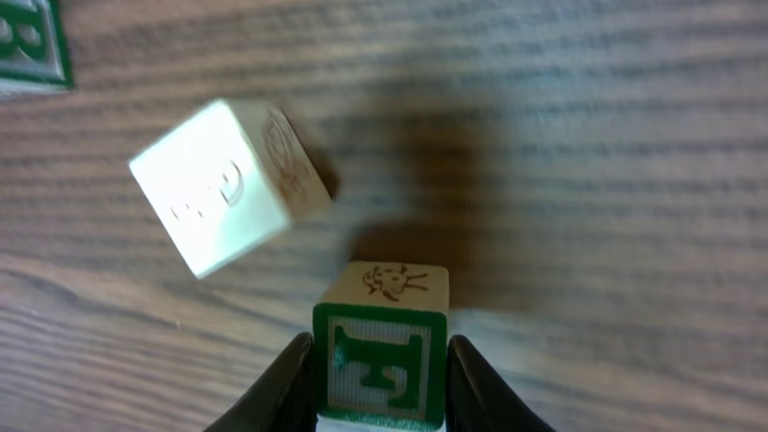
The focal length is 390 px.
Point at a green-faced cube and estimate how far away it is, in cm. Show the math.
Position in the image: (379, 317)
Endpoints: (316, 342), (445, 348)
Apparent span = sqrt((445 - 316)^2 + (348 - 342)^2) = 129 px
True span: about 2.9 cm
Distance = focal length * true span / apparent span = 390 * 2.9 / 129 = 8.8 cm
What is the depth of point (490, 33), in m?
0.10
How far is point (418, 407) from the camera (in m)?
0.09
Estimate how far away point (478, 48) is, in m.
0.10
